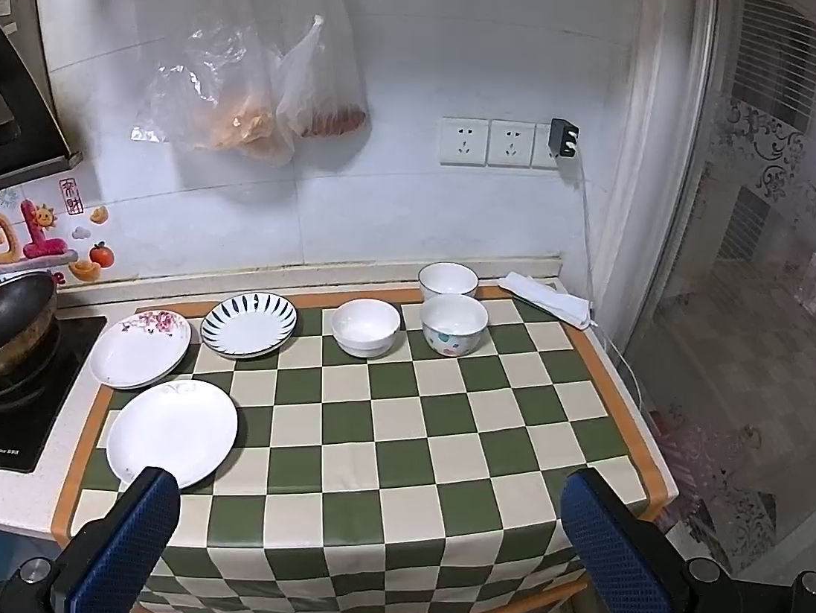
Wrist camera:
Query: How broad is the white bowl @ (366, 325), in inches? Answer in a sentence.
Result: Width-wise, the white bowl @ (366, 325) comes in at 4.5 inches.
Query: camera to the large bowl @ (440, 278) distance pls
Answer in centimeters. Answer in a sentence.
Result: The camera is separated from the large bowl @ (440, 278) by 87.2 centimeters.
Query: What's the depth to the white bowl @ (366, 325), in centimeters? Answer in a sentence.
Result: The white bowl @ (366, 325) has a depth from the camera of 78.8 centimeters.
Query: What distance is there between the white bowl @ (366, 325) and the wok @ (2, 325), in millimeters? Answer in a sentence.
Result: The distance of the white bowl @ (366, 325) from the wok @ (2, 325) is about 776 millimeters.
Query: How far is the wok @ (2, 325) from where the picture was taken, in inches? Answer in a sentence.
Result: From the viewpoint of this photo, the wok @ (2, 325) is 29.2 inches away.
